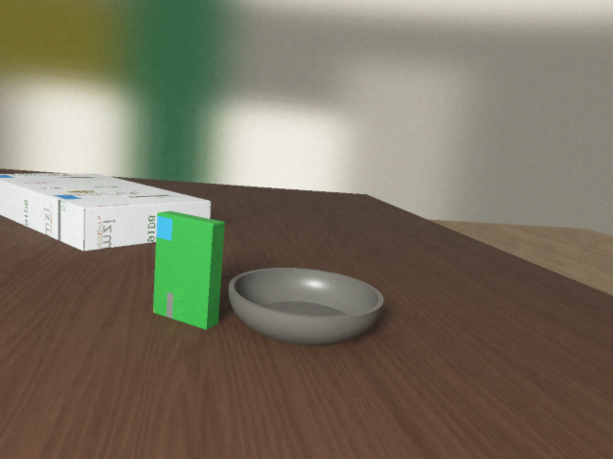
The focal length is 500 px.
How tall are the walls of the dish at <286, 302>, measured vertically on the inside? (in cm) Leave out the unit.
2
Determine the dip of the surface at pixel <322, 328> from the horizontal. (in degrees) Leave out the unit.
78
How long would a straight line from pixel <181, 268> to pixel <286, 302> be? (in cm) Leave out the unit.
9
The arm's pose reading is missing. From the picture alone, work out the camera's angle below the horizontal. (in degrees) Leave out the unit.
11
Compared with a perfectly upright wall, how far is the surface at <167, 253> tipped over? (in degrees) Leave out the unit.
0
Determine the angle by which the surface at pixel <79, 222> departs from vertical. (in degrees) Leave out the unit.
0
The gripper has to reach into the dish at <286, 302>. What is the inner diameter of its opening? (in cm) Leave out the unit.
10
